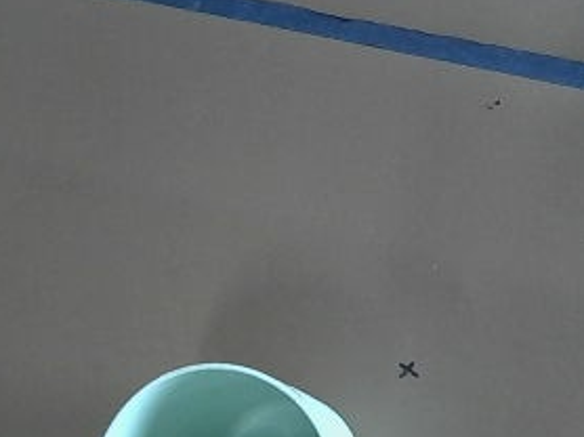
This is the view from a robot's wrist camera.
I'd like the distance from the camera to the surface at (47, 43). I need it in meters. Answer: The surface at (47, 43) sits about 0.427 meters away.
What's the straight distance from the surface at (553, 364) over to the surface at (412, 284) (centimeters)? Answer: Straight line: 6.1 centimeters.
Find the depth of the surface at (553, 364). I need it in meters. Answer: 0.347 meters or so.
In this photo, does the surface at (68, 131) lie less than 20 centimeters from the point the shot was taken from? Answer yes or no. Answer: no
